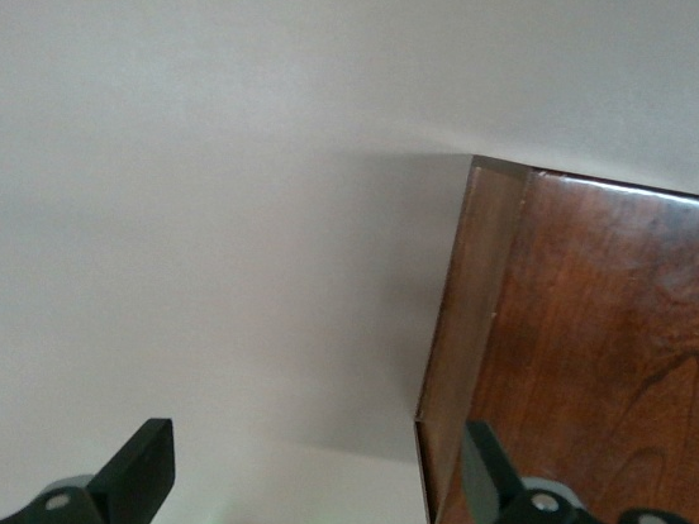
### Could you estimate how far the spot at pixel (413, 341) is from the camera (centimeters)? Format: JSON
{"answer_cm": 61.1}

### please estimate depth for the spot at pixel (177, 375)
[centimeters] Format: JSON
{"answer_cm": 64.0}

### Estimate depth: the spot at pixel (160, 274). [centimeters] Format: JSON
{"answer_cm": 60.7}

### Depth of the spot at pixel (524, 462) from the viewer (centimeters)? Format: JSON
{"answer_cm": 40.4}

